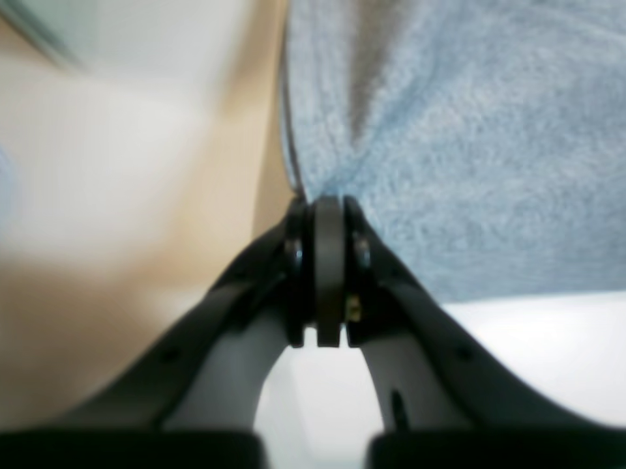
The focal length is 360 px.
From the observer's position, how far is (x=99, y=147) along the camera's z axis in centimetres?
28.8

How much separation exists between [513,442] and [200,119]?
0.293 m

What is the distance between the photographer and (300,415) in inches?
9.01

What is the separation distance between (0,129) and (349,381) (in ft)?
1.124

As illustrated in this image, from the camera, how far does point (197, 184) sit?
0.890 ft

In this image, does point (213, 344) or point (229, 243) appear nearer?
point (213, 344)

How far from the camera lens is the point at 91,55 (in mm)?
307

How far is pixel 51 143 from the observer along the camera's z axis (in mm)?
291

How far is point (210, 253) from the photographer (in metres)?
0.256

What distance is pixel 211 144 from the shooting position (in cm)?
27.8

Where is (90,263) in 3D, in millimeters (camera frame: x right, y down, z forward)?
(-165, 22, 265)

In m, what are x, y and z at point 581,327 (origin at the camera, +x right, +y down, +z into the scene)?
(0.172, 0.060, 0.221)

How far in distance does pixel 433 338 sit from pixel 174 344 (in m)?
0.049

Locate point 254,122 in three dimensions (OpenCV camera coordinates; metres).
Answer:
(-0.045, -0.087, 0.278)

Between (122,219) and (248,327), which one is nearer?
(248,327)

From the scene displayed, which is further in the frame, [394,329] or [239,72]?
[239,72]

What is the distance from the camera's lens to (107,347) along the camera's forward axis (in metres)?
0.247

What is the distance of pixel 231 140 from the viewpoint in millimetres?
277

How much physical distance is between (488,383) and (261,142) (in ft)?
0.806

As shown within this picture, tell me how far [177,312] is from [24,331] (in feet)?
0.376

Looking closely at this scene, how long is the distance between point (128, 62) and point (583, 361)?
16.00 inches
